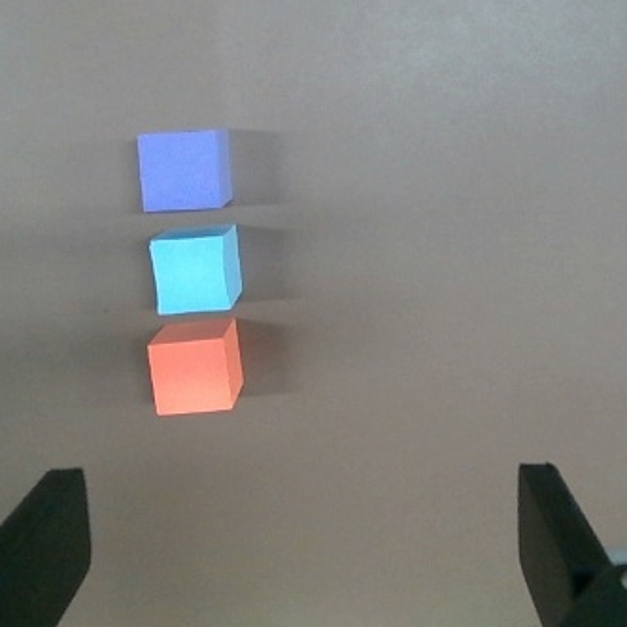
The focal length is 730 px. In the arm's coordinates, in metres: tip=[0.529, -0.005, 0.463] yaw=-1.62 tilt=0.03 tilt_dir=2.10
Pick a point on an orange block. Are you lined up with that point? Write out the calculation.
Orange block: pixel (193, 355)
Going straight down, the gripper lands at: (350, 208)
Offset right in the picture: about -0.126 m
Offset up in the picture: about -0.109 m
Picture right, in the arm's axes = (cos(yaw), sin(yaw)) = (cos(-1.62), sin(-1.62)) = (-0.049, -0.999)
Picture up, in the arm's axes = (-sin(yaw), cos(yaw)) = (0.999, -0.049)
Move = offset right * picture right + offset up * picture up = -0.126 * (-0.049, -0.999) + (-0.109) * (0.999, -0.049) = (-0.103, 0.131) m
Target = tip + move = (0.529, -0.005) + (-0.103, 0.131) = (0.426, 0.126) m
Distance to move = sqrt((-0.103)^2 + 0.131^2) = 0.167 m
Lined up (within 0.02 m)? 0.167 >= 0.02, so no
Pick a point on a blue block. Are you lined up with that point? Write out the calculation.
Blue block: pixel (199, 274)
Going straight down, the gripper lands at: (350, 208)
Offset right in the picture: about -0.118 m
Offset up in the picture: about -0.044 m
Picture right, in the arm's axes = (cos(yaw), sin(yaw)) = (cos(-1.62), sin(-1.62)) = (-0.049, -0.999)
Picture up, in the arm's axes = (-sin(yaw), cos(yaw)) = (0.999, -0.049)
Move = offset right * picture right + offset up * picture up = -0.118 * (-0.049, -0.999) + (-0.044) * (0.999, -0.049) = (-0.038, 0.120) m
Target = tip + move = (0.529, -0.005) + (-0.038, 0.120) = (0.491, 0.115) m
Distance to move = sqrt((-0.038)^2 + 0.120^2) = 0.126 m
Lined up (within 0.02 m)? 0.126 >= 0.02, so no
